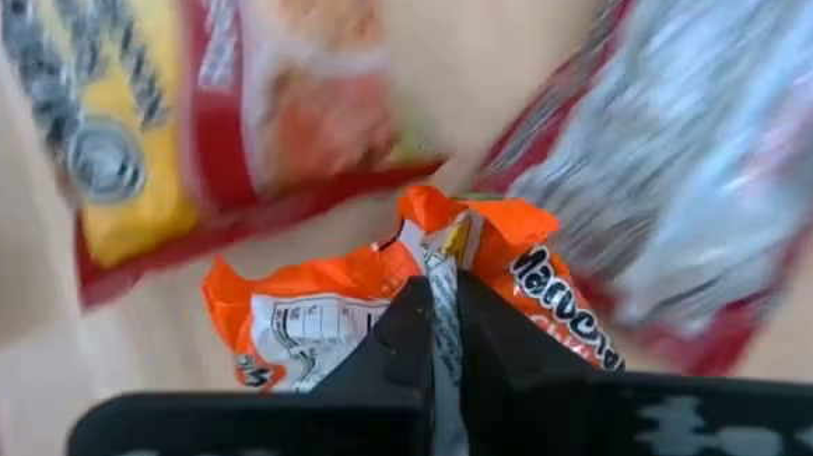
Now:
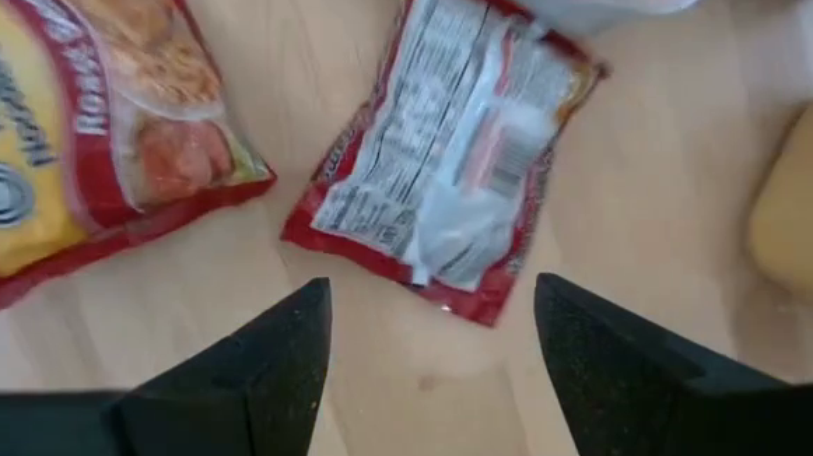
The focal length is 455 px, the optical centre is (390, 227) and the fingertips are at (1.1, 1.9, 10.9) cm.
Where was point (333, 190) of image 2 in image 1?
[522, 181]
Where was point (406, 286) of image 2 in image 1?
[602, 321]
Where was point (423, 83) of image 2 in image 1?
[686, 27]
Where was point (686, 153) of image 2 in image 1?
out of view
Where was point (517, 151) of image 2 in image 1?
out of view
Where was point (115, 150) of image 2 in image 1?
[244, 108]
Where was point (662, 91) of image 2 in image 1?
out of view
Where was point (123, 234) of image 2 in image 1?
[244, 220]
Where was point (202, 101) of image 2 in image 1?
[358, 44]
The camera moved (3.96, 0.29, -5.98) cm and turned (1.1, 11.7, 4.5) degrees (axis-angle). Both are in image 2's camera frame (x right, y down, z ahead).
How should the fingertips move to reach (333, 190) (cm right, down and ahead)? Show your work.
Same point in image 1: (522, 181)
Lens distortion: small
With the camera's turn undone = (522, 181) rotated by (-1.1, -11.7, -4.5) degrees = (422, 185)
Shift in x = 422 - 333 = 89 px
Pixels from centre = 422 - 390 = 32 px
Depth = (focal length × move right - pixels from centre × move ahead) / shift = (455 × 3.96 - 32 × (-5.98)) / 89 = (1801.8 - (-191.36)) / 89 = 1993.16 / 89 = 22.4 cm
Right of the camera = (x - centre x) × depth / focal length = (333 - 390) × 22.4 / 455 = -2.8 cm
Down from the camera = (y - centre y) × depth / focal length = (190 - 227) × 22.4 / 455 = -1.8 cm
From the fingertips = (right, down, depth) - fingertips = (-2.8, -1.8, 22.4) - (1.1, 1.9, 10.9) = (-3.9, -3.7, 11.5) cm
Between the fingers? no
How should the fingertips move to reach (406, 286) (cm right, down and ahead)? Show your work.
Same point in image 1: (602, 321)
Lens distortion: small
With the camera's turn undone = (602, 321) rotated by (-1.1, -11.7, -4.5) degrees = (504, 311)
Shift in x = 504 - 406 = 98 px
Pixels from centre = 504 - 390 = 114 px
Depth = (focal length × move right - pixels from centre × move ahead) / shift = (455 × 3.96 - 114 × (-5.98)) / 98 = (1801.8 - (-681.72)) / 98 = 2483.52 / 98 = 25.3 cm
Right of the camera = (x - centre x) × depth / focal length = (406 - 390) × 25.3 / 455 = 0.9 cm
Down from the camera = (y - centre y) × depth / focal length = (286 - 227) × 25.3 / 455 = 3.3 cm
From the fingertips = (right, down, depth) - fingertips = (0.9, 3.3, 25.3) - (1.1, 1.9, 10.9) = (-0.2, 1.4, 14.4) cm
Between the fingers? no
